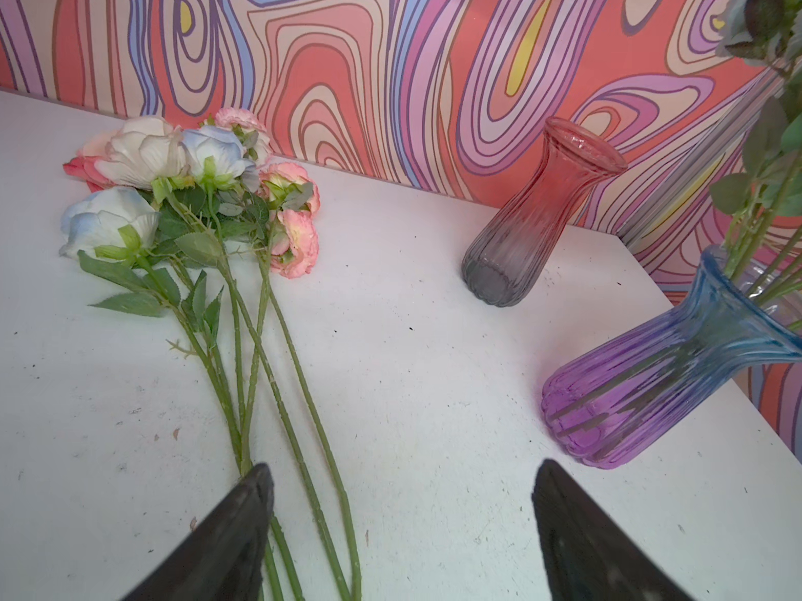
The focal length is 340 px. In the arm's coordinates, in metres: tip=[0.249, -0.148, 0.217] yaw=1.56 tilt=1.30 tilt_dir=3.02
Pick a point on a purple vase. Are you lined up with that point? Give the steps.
Purple vase: at (614, 399)
Going straight down, the gripper lands at: (284, 597)
Gap right in the image ≈ 0.263 m
Gap up in the image ≈ 0.134 m
Image right, in the arm's axes = (cos(yaw), sin(yaw)) = (cos(1.56), sin(1.56)) = (0.011, 1.000)
Image up, in the arm's axes = (-sin(yaw), cos(yaw)) = (-1.000, 0.011)
Move = gap right × image right + gap up × image up = 0.263 × (0.011, 1.000) + 0.134 × (-1.000, 0.011) = (-0.131, 0.264) m
New position = tip + move = (0.249, -0.148) + (-0.131, 0.264) = (0.118, 0.116) m
Length of the move = √((-0.131)² + 0.264²) = 0.295 m
Lined up (within 0.02 m)? 0.295 ≥ 0.02, so no
